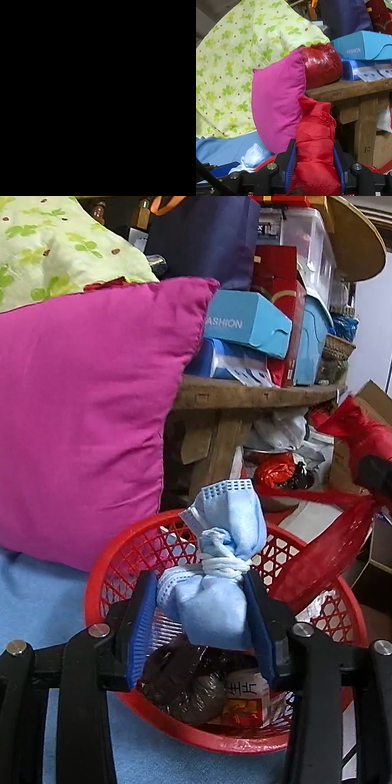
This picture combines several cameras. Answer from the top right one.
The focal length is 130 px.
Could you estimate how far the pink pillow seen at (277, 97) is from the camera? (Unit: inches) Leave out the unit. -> 13.1
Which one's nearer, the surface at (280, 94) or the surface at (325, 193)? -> surface at (325, 193)
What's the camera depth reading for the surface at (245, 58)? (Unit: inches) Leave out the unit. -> 41.2
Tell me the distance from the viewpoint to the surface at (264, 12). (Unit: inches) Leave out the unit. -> 34.0
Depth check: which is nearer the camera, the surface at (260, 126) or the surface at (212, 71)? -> surface at (260, 126)
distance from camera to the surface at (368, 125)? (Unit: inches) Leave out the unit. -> 17.9
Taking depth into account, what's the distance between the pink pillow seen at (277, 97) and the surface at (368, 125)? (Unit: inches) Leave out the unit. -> 15.4
